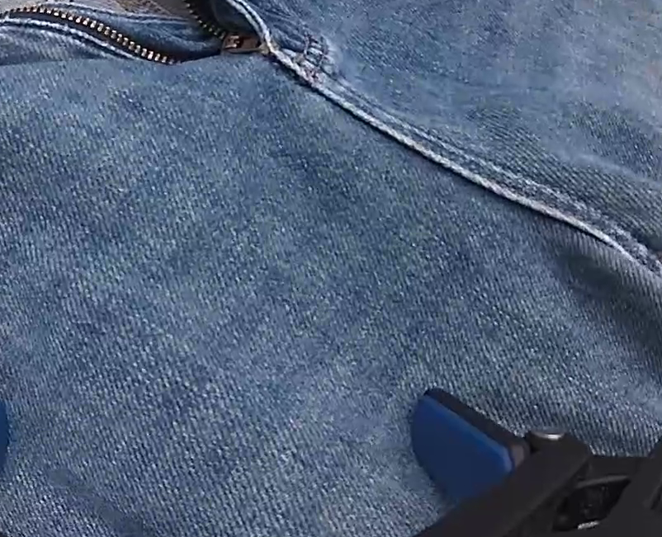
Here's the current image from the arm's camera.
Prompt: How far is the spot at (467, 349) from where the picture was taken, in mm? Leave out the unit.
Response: 146

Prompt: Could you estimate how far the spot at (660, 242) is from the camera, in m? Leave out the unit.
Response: 0.150

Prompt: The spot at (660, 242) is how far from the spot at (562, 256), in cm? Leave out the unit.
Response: 3.0

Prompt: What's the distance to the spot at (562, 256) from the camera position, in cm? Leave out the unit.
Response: 15.4

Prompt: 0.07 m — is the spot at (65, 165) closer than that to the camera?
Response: No

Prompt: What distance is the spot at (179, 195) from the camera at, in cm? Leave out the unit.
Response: 14.6

